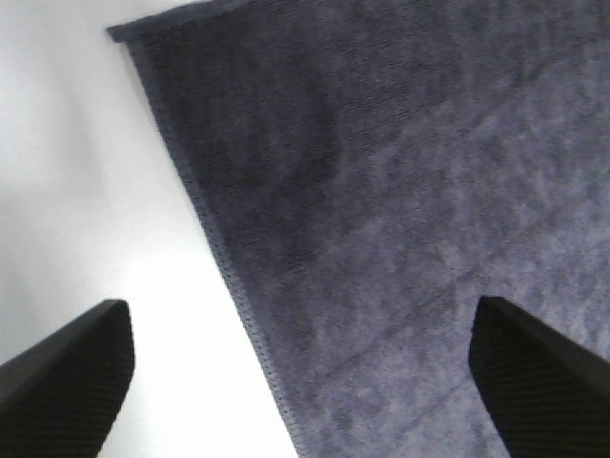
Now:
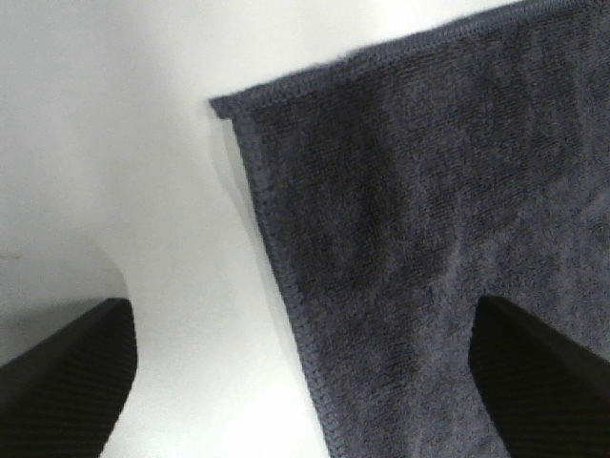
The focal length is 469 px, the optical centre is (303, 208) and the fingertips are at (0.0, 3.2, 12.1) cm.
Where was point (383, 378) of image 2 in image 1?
[285, 264]
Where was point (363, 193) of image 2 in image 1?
[250, 107]
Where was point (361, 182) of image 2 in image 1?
[248, 98]
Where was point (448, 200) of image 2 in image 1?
[330, 116]
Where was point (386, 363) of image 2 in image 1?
[286, 251]
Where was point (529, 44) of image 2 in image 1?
out of view
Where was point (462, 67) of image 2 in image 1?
[331, 2]
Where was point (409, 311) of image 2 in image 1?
[303, 209]
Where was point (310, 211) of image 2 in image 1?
[202, 120]
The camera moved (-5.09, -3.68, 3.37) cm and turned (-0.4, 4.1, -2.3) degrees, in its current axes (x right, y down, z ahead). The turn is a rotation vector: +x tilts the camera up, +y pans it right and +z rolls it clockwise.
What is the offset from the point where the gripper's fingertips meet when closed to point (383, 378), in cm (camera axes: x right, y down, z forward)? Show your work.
Match in image 1: (285, 264)
Lens distortion: small
Corrected for the turn = (285, 264) rotated by (0.4, -4.1, 2.3) degrees = (249, 260)
Disparity in x = 249 - 383 = -134 px
Pixels from centre = 249 - 303 = -54 px
Depth = (focal length * move right - pixels from centre * move ahead) / disparity = (469 * (-5.09) - (-54) * 3.37) / (-134) = (-2387.21 - (-181.98)) / (-134) = -2205.23 / (-134) = 16.5 cm
Right of the camera = (x - centre x) * depth / focal length = (383 - 303) * 16.5 / 469 = 2.8 cm
Down from the camera = (y - centre y) * depth / focal length = (378 - 208) * 16.5 / 469 = 6.0 cm
Offset = (right, down, depth) - fingertips = (2.8, 6.0, 16.5) - (0.0, 3.2, 12.1) = (2.8, 2.8, 4.4) cm
Would the fingertips close on that exact spot? no
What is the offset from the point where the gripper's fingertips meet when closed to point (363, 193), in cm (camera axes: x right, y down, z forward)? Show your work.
Match in image 1: (250, 107)
Lens distortion: small
Corrected for the turn = (250, 107) rotated by (0.4, -4.1, 2.3) degrees = (220, 100)
Disparity in x = 220 - 363 = -143 px
Pixels from centre = 220 - 303 = -83 px
Depth = (focal length * move right - pixels from centre * move ahead) / disparity = (469 * (-5.09) - (-83) * 3.37) / (-143) = (-2387.21 - (-279.71)) / (-143) = -2107.5 / (-143) = 14.7 cm
Right of the camera = (x - centre x) * depth / focal length = (363 - 303) * 14.7 / 469 = 1.9 cm
Down from the camera = (y - centre y) * depth / focal length = (193 - 208) * 14.7 / 469 = -0.5 cm
Offset = (right, down, depth) - fingertips = (1.9, -0.5, 14.7) - (0.0, 3.2, 12.1) = (1.9, -3.7, 2.6) cm
Would the fingertips close on that exact spot? no
